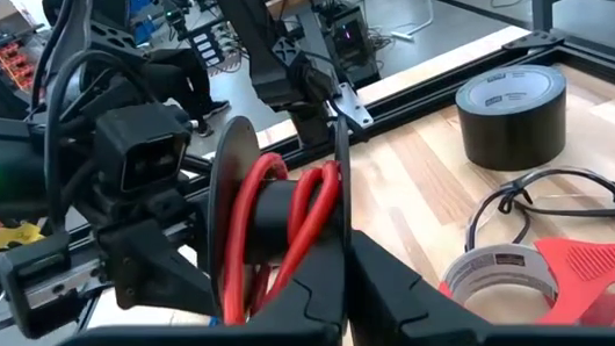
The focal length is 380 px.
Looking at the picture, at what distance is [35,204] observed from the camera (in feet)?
0.714

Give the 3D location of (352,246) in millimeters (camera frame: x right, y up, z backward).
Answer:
(11, -18, -89)

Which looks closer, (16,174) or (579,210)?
(16,174)

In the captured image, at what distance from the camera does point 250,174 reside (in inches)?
4.76

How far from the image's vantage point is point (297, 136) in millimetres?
620

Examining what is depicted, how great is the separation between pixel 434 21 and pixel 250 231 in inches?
137.33

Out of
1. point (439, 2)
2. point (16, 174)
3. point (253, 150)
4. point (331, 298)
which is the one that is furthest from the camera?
point (439, 2)

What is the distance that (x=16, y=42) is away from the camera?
4269 mm

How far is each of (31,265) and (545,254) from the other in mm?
311

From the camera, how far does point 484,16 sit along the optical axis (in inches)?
111.08

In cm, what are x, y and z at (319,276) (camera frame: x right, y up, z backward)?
(0.2, -2.0, -7.2)

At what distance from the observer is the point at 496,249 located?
0.921 ft

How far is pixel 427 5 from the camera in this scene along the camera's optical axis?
3526mm

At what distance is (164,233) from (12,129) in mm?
108

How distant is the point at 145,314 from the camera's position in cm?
45.1

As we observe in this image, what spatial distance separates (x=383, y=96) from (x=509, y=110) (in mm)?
266

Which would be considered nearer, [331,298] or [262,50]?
[331,298]

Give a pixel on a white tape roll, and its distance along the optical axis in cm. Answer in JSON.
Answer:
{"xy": [498, 279], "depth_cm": 29.5}
